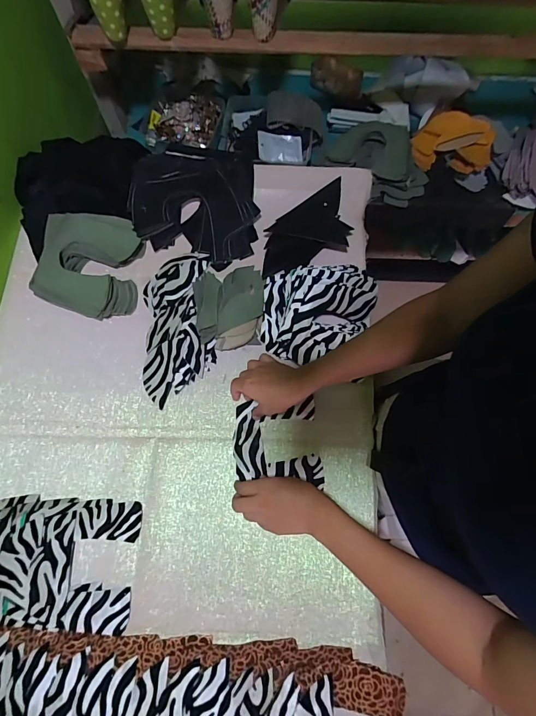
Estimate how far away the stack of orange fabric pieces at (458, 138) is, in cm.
83.1
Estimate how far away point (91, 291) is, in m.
0.565
